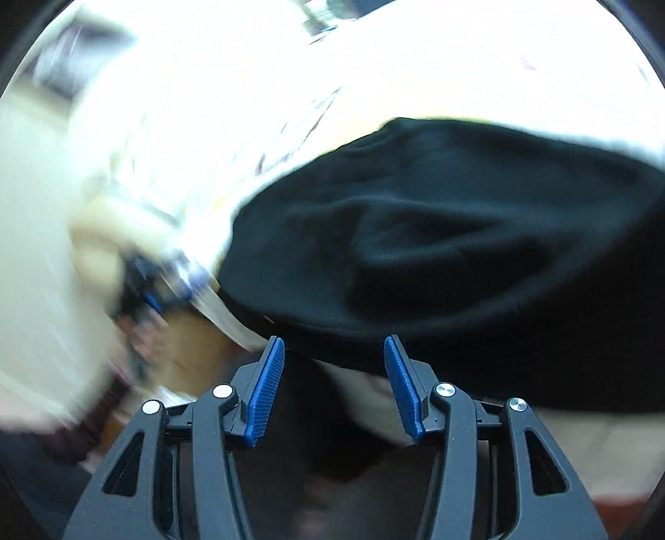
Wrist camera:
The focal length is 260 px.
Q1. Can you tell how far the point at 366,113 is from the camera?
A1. 0.307 m

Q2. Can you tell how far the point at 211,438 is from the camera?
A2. 0.052 m

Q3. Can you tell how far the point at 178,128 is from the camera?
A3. 0.866 m

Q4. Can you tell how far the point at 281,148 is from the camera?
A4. 0.488 m

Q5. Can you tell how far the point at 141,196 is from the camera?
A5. 0.778 m

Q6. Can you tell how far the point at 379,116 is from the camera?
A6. 0.280 m

